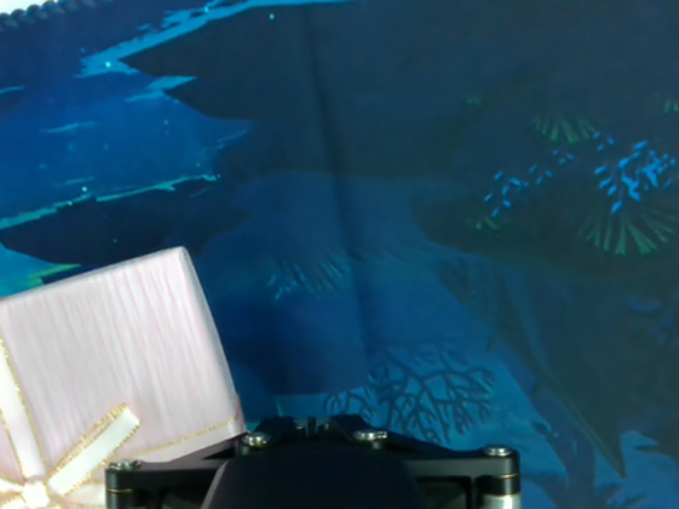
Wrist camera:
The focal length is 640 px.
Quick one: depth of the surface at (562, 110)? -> Roughly 27.7 cm
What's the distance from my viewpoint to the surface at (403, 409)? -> Roughly 29.7 cm
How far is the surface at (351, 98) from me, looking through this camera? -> Roughly 28.6 cm
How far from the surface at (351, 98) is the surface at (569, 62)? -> Roughly 9.3 cm
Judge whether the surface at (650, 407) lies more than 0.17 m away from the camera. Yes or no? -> Yes
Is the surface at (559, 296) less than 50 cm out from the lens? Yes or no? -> Yes
